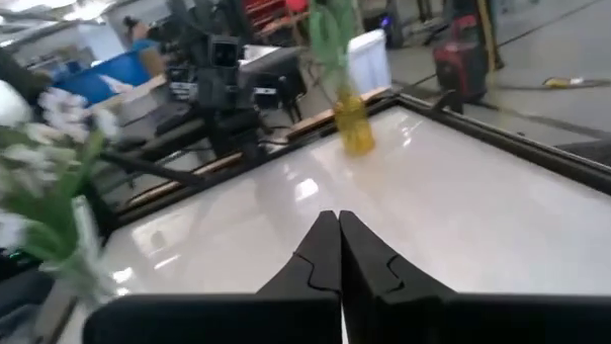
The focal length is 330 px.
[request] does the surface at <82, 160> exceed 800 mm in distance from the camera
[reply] No
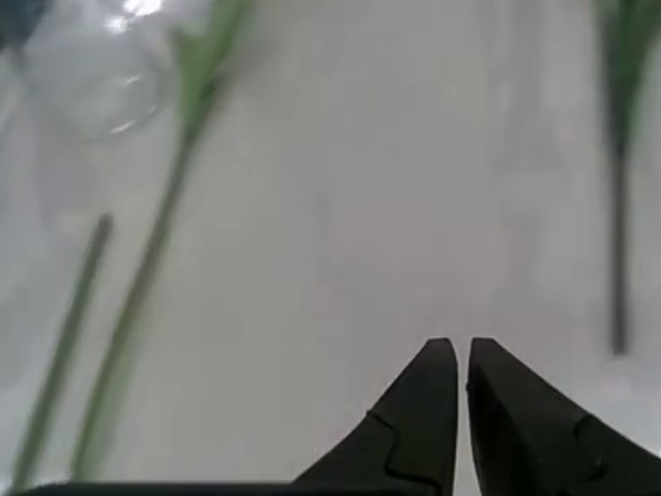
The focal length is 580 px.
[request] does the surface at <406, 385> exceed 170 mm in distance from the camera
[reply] No
